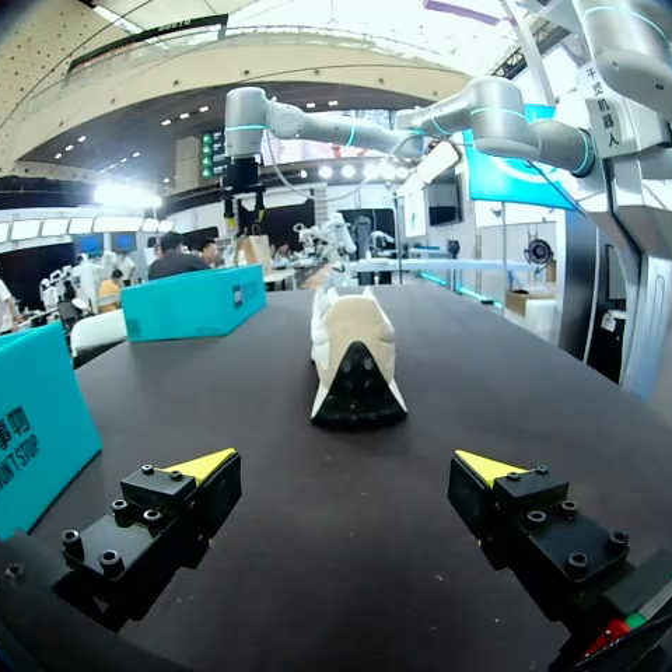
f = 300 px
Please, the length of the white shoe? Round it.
In real life, the white shoe is about 12 cm long.
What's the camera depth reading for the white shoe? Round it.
The camera sees the white shoe at a depth of 25 cm.
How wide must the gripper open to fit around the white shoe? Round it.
The span of the white shoe from edge to edge is 8 cm.
